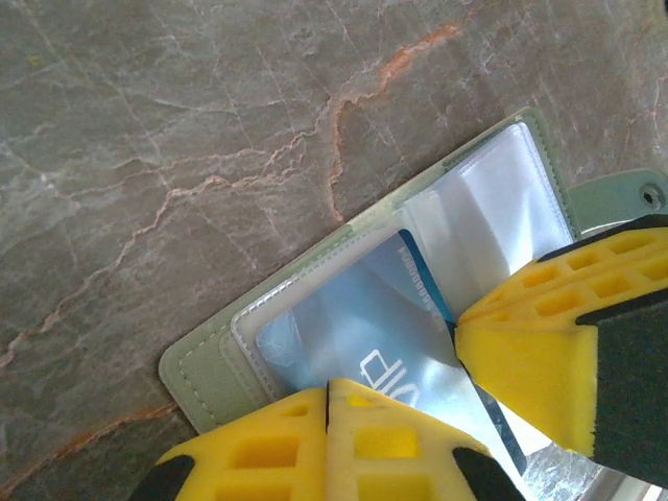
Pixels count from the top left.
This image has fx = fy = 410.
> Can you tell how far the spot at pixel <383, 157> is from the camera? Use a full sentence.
From where the picture was taken, the spot at pixel <383, 157> is about 0.124 m away.
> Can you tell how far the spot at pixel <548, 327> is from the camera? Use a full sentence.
From where the picture was taken, the spot at pixel <548, 327> is about 0.096 m away.
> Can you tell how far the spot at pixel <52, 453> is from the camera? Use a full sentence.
From where the picture was taken, the spot at pixel <52, 453> is about 0.071 m away.
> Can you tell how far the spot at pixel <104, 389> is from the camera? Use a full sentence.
From where the picture was taken, the spot at pixel <104, 389> is about 0.076 m away.
